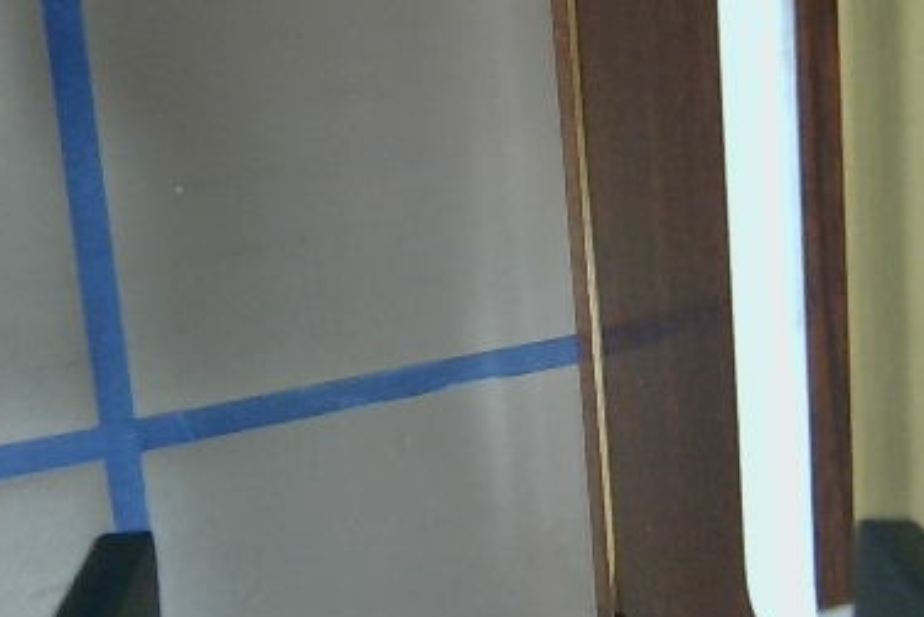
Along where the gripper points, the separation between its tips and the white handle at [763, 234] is 4.4 cm.
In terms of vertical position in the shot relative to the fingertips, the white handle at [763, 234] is further up.
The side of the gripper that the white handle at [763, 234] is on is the right.
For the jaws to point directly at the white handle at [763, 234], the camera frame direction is up.
